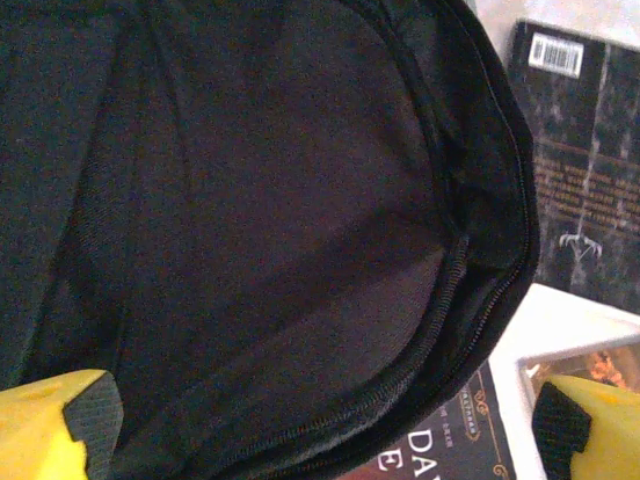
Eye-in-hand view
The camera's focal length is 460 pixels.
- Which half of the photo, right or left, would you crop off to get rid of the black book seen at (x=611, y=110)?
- Right.
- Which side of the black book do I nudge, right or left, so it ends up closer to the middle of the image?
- Right.
